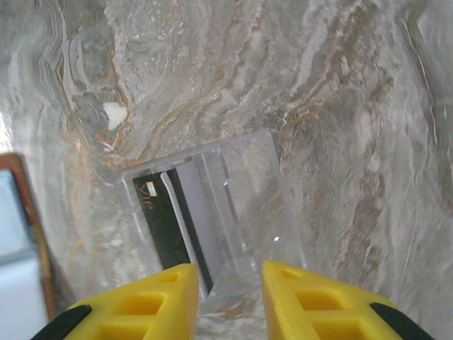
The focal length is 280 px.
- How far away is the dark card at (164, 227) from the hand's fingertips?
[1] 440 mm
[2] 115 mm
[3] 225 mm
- [2]
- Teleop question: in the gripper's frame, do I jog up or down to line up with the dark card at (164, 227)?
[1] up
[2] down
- [2]
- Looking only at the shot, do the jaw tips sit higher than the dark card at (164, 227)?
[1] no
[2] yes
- [1]
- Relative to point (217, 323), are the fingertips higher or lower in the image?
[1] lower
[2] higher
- [2]
